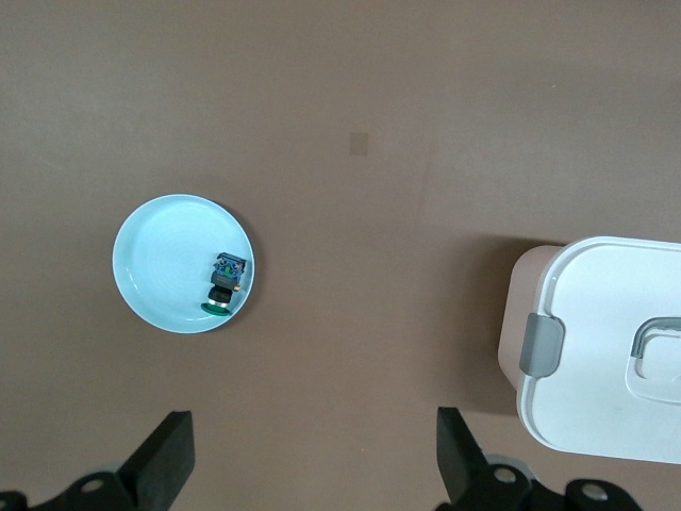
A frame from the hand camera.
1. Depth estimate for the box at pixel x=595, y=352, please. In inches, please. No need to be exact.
approximately 17 in
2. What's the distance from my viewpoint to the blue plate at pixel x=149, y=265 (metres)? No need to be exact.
approximately 0.55 m
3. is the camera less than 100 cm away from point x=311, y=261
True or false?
true
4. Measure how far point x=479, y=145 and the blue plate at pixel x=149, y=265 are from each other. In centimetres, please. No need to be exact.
approximately 47 cm
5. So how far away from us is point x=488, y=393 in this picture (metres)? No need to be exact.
approximately 0.59 m
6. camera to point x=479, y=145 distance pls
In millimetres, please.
approximately 539 mm
